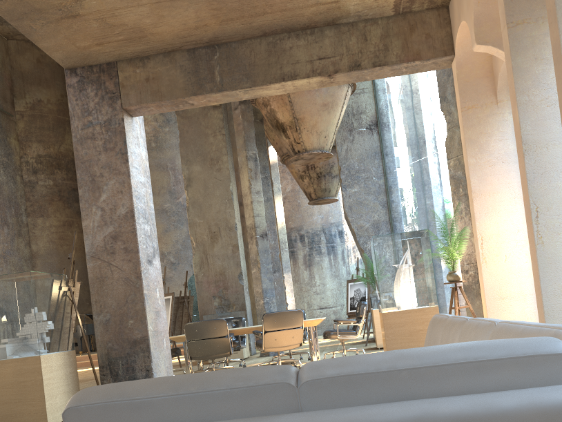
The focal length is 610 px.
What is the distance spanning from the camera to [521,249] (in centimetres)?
632

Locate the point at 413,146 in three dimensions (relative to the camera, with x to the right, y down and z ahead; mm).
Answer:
(10162, -4886, 47331)

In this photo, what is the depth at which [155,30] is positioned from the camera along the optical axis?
6.53 m

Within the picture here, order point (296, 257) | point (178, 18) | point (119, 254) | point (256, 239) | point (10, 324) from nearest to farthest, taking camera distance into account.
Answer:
point (178, 18) → point (119, 254) → point (256, 239) → point (296, 257) → point (10, 324)

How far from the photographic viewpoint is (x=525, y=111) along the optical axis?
4.62 meters

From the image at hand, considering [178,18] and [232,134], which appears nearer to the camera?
[178,18]

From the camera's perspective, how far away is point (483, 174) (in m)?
6.49

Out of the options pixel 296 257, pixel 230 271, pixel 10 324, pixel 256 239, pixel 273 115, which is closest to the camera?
pixel 273 115

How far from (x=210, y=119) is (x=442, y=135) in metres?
5.85

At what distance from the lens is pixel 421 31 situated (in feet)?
22.1

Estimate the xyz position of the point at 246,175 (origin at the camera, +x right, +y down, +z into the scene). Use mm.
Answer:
(-716, -722, 13046)

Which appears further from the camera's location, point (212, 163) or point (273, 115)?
point (212, 163)

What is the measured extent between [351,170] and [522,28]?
333 inches

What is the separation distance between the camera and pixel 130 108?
278 inches

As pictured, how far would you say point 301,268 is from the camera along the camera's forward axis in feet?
65.4

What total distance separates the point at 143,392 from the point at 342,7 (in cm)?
585

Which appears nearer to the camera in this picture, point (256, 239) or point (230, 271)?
point (256, 239)

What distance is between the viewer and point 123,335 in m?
6.63

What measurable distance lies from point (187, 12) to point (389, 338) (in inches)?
151

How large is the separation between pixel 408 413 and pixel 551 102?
4.09 metres

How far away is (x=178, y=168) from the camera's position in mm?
21478

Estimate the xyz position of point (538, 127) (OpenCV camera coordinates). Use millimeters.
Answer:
(1910, -612, 4584)

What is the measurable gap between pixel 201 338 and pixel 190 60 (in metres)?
3.82
